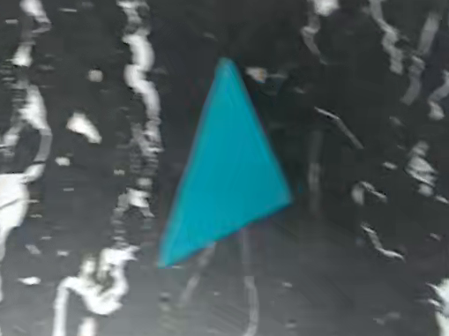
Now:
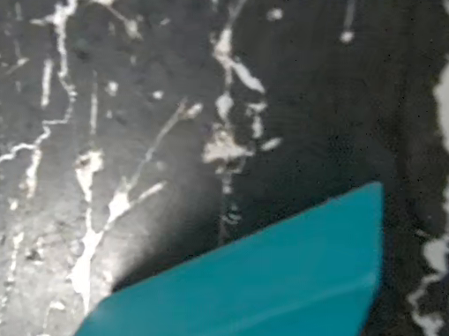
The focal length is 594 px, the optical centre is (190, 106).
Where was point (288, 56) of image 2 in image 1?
out of view
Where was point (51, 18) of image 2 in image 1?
out of view
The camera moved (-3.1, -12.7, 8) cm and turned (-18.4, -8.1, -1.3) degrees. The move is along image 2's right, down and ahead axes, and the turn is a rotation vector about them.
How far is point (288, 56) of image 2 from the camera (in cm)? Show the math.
Same point in image 1: out of view, so can't triangulate
Estimated depth ≈ 9.7 cm
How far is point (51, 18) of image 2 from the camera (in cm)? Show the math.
Same point in image 1: out of view, so can't triangulate
Estimated depth ≈ 10.9 cm
